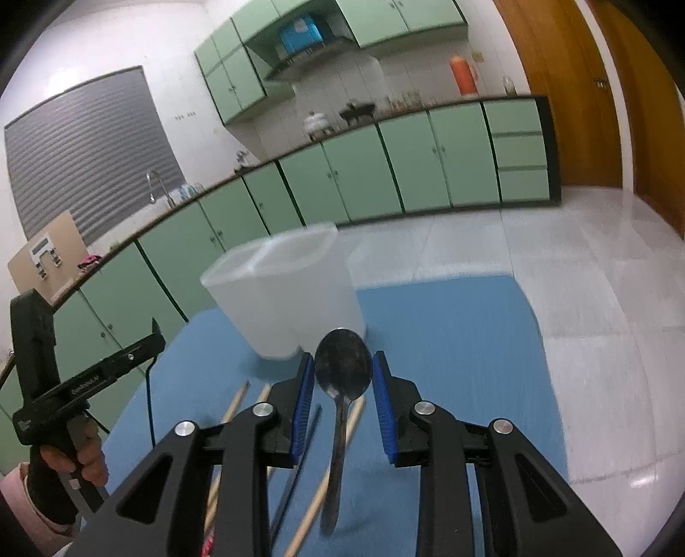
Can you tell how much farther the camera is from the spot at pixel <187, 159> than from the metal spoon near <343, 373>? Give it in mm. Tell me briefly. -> About 1671 millimeters further away.
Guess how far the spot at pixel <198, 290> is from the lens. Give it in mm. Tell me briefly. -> Roughly 1446 millimeters.
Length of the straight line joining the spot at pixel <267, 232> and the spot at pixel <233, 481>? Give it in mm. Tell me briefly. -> That's roughly 2059 millimeters.
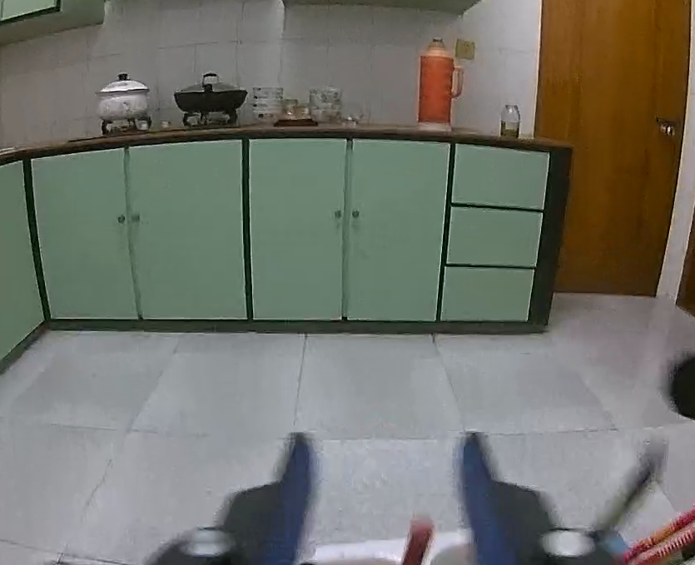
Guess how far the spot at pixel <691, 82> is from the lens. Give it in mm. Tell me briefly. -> Roughly 2130 millimeters.
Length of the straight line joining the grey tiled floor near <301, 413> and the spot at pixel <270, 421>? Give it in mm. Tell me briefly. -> That's roughly 101 millimeters.
